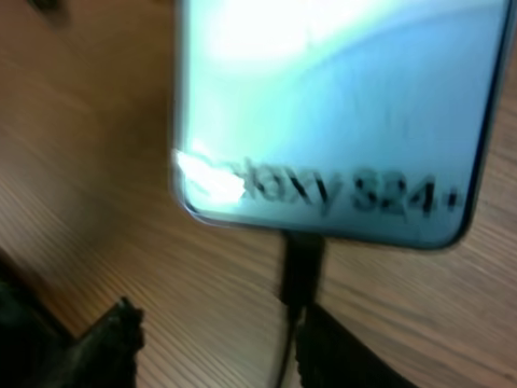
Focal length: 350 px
<question>In gripper coordinates, how is the phone offset from the fingertips?</question>
<answer>3 cm right, 6 cm up, 1 cm forward</answer>
